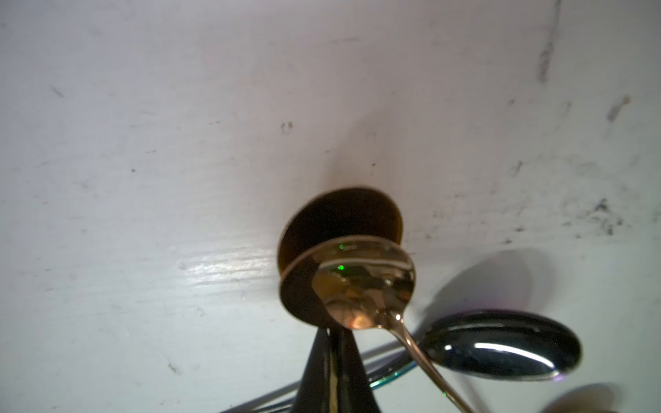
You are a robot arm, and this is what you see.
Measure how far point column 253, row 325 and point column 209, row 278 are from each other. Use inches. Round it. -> 1 inch.
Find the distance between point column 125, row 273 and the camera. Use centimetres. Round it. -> 9 centimetres.
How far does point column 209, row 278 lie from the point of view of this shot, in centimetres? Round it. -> 9 centimetres.
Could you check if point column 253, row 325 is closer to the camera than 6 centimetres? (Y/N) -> N.
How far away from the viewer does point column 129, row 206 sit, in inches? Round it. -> 3 inches.
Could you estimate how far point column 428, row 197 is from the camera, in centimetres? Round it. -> 8 centimetres.
